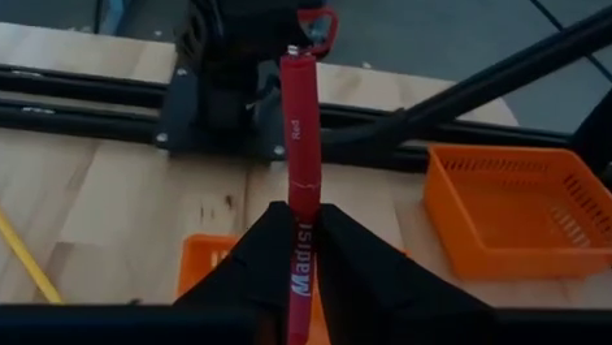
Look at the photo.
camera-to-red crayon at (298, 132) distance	96 millimetres
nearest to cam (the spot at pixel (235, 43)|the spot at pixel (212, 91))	The spot at pixel (235, 43)
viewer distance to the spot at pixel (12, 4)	1986 millimetres
